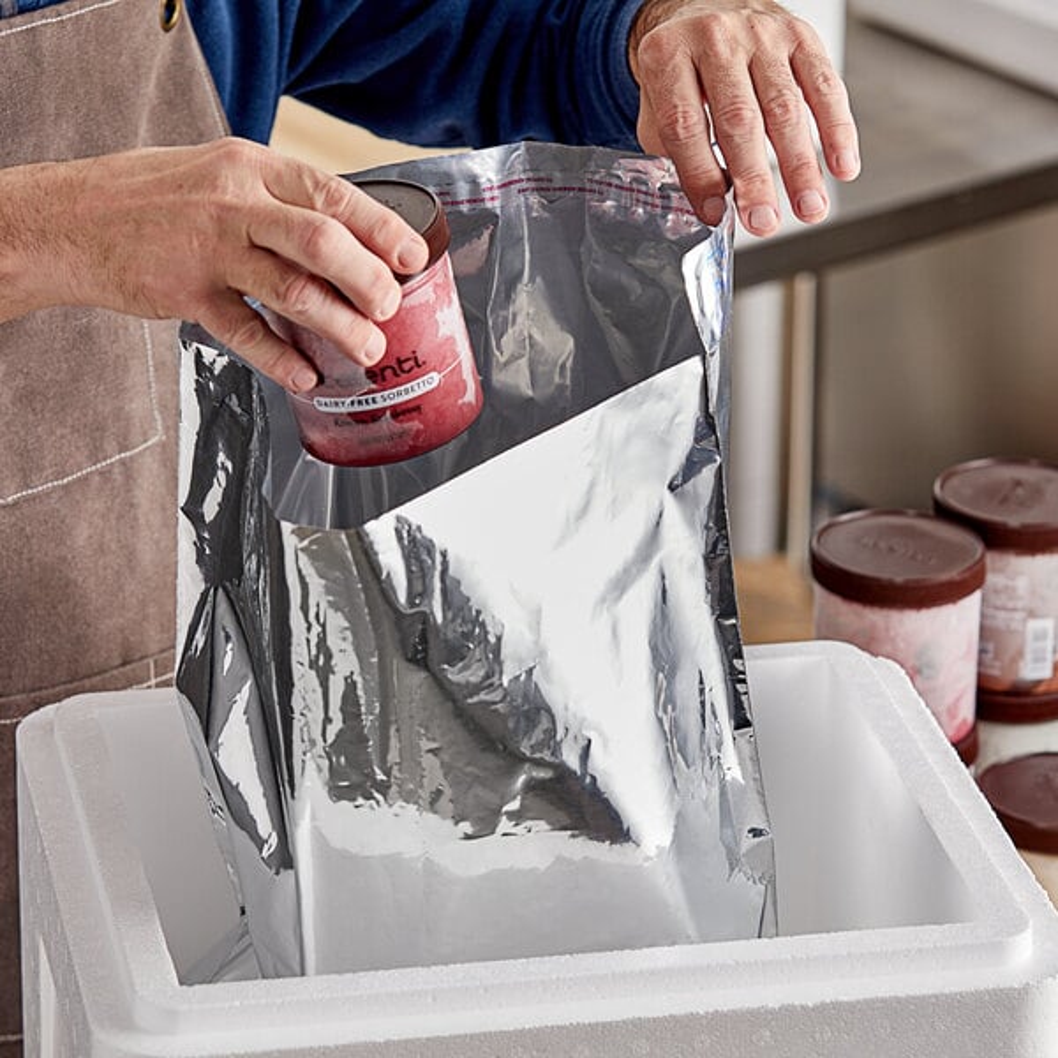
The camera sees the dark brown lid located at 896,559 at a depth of 1.669 metres.
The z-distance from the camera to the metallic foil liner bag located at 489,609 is 1.207 metres.
